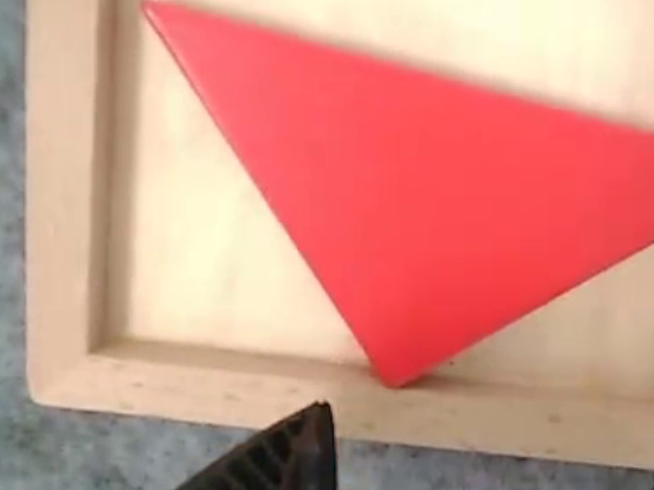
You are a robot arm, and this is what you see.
how far away is the tray @ x=68, y=150 from the camera in this shot Answer: about 12.1 centimetres
I want to know how far the red triangle @ x=433, y=219 is from the tray @ x=68, y=150. Answer: about 5.6 centimetres
Between the spot at pixel x=409, y=61 and the spot at pixel x=593, y=7, what's the distance? Answer: about 2.9 centimetres
please estimate depth for the spot at pixel x=613, y=136 Answer: about 11.9 centimetres
camera to the red triangle @ x=433, y=219 distance pls Answer: about 12.2 centimetres
Estimate the camera's range to the spot at pixel x=287, y=459. Answer: about 10.9 centimetres
